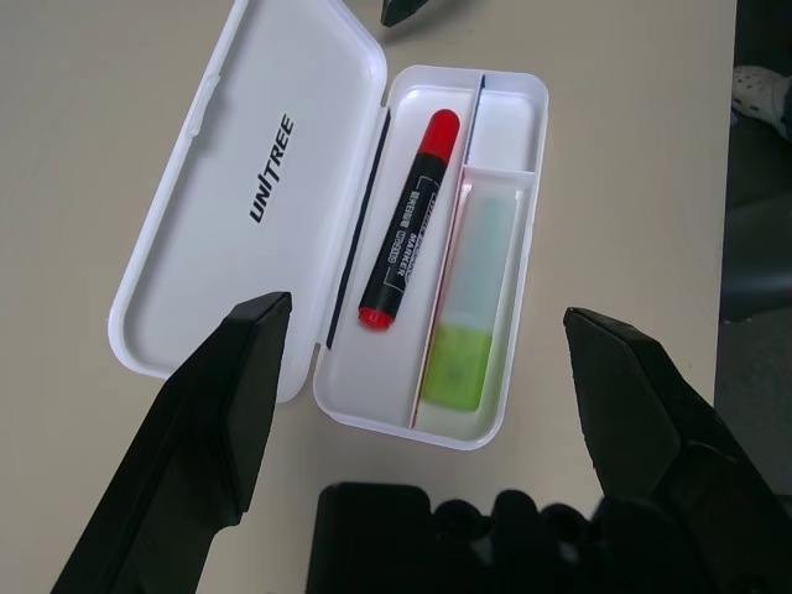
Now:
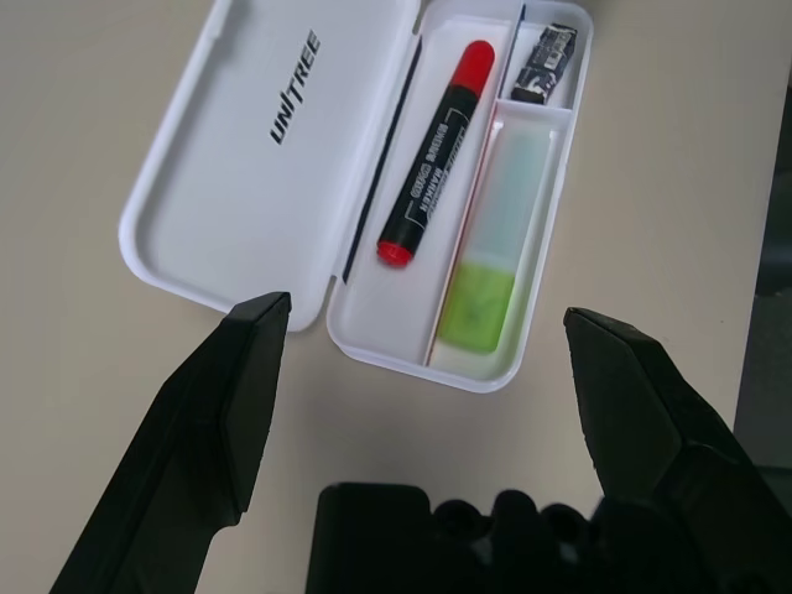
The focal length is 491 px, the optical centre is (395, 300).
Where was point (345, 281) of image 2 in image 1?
[329, 347]
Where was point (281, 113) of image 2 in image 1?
[259, 193]
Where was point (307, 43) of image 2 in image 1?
[281, 126]
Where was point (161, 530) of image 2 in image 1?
on the gripper
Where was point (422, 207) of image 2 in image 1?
[399, 272]
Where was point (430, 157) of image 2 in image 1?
[404, 224]
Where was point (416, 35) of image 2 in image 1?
[384, 107]
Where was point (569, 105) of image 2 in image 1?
[532, 167]
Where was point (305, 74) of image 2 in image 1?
[280, 155]
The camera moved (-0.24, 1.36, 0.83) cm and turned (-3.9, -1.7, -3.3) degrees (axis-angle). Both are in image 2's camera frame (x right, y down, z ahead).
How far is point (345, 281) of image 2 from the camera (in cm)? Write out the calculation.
Match in image 1: (329, 347)
Lens distortion: small
Without the rotation = (329, 347) rotated by (3.9, 1.7, 3.3) degrees = (342, 310)
Disparity in y = 310 - 281 = 29 px
Pixels from centre = 310 - 300 = 10 px
Depth = (focal length × move down - pixels from centre × move ahead) / disparity = (491 × 1.36 - 10 × 0.83) / 29 = (667.76 - 8.3) / 29 = 659.46 / 29 = 22.7 cm
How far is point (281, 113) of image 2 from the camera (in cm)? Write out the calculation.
Match in image 1: (259, 193)
Lens distortion: small
Without the rotation = (259, 193) rotated by (3.9, 1.7, 3.3) degrees = (280, 151)
Disparity in y = 151 - 113 = 38 px
Pixels from centre = 151 - 300 = -149 px
Depth = (focal length × move down - pixels from centre × move ahead) / disparity = (491 × 1.36 - (-149) × 0.83) / 38 = (667.76 - (-123.67)) / 38 = 791.43 / 38 = 20.8 cm
